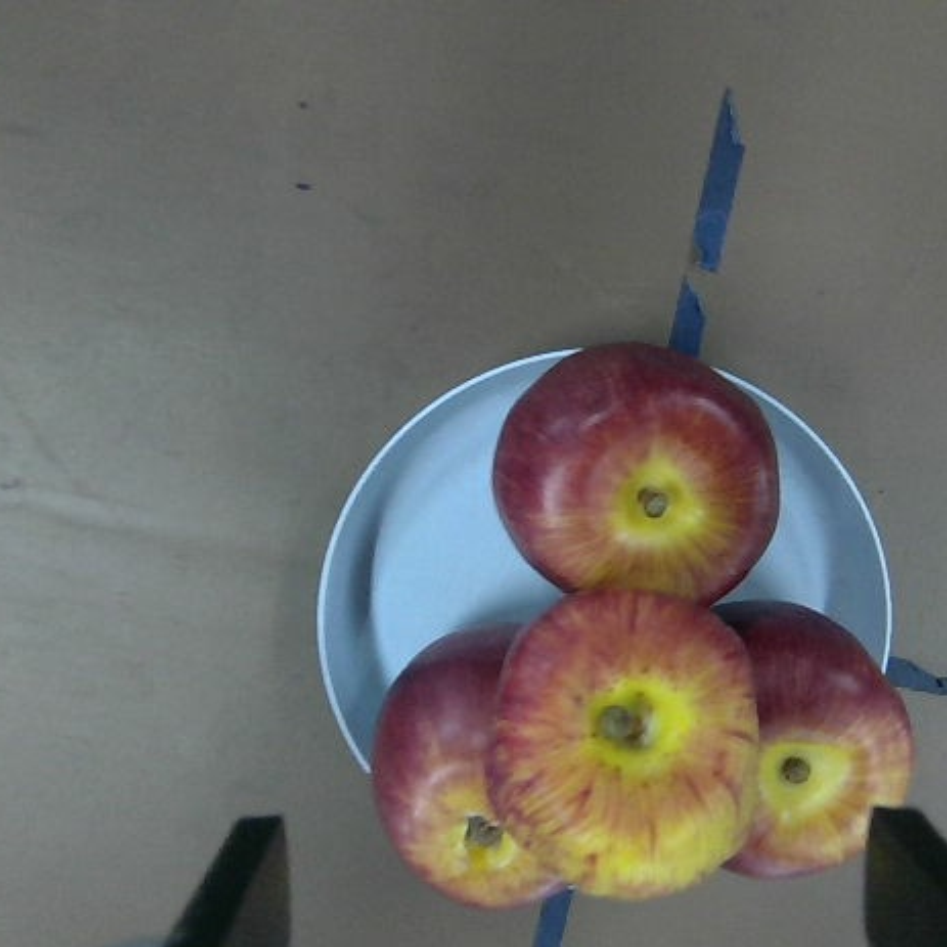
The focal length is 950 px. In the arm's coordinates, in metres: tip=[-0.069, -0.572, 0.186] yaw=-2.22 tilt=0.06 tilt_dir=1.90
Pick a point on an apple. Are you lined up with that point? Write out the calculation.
Apple: at (635, 465)
Spot straight below the gripper: (567, 761)
Gap right in the picture ≈ 0.019 m
Gap up in the picture ≈ 0.053 m
Picture right, in the arm's axes = (cos(yaw), sin(yaw)) = (cos(-2.22), sin(-2.22)) = (-0.605, -0.797)
Picture up, in the arm's axes = (-sin(yaw), cos(yaw)) = (0.797, -0.605)
Move = gap right × picture right + gap up × picture up = 0.019 × (-0.605, -0.797) + 0.053 × (0.797, -0.605) = (0.031, -0.047) m
Goal = tip + move = (-0.069, -0.572) + (0.031, -0.047) = (-0.038, -0.619) m
Length of the move = √(0.031² + (-0.047)²) = 0.056 m
Lined up (within 0.02 m)? 0.056 ≥ 0.02, so no
